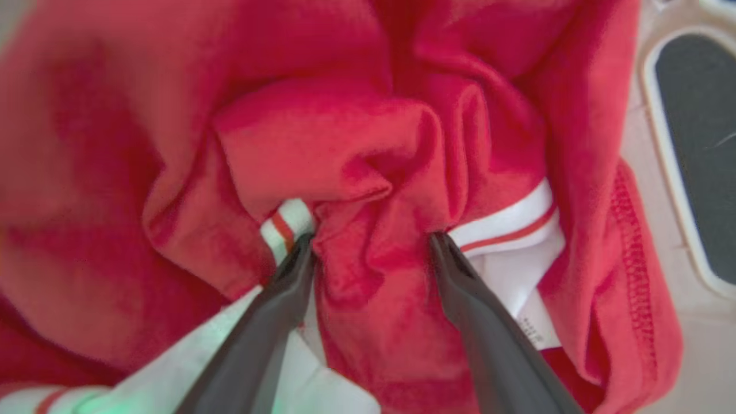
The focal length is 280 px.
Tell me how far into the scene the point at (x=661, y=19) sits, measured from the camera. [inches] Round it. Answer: ~3 in.
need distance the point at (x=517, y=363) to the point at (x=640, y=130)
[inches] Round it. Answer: ~4 in.
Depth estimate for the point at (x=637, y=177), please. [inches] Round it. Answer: ~4 in.
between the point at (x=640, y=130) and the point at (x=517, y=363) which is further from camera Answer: The point at (x=640, y=130).
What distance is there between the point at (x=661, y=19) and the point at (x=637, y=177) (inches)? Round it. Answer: ~2 in.
